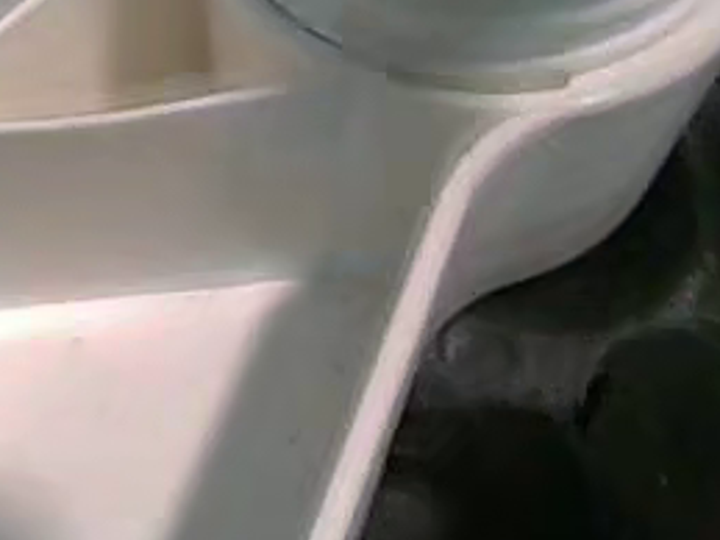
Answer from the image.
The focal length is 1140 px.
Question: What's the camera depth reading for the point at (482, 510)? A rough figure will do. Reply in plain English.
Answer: In camera coordinates, the point at (482, 510) has a depth of 13 cm.

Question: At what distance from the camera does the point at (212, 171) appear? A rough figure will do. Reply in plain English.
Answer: The point at (212, 171) sits 13 cm from the camera.

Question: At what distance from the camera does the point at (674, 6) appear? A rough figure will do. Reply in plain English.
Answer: The range from the camera to the point at (674, 6) is 11 cm.

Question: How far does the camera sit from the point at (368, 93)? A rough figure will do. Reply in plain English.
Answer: Looking through the camera, the point at (368, 93) is about 12 cm away.

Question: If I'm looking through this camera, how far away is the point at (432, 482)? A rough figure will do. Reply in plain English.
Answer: Looking through the camera, the point at (432, 482) is about 13 cm away.

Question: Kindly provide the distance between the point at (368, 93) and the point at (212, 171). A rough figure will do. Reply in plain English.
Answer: Straight-line distance, the point at (368, 93) to the point at (212, 171): 2 cm.

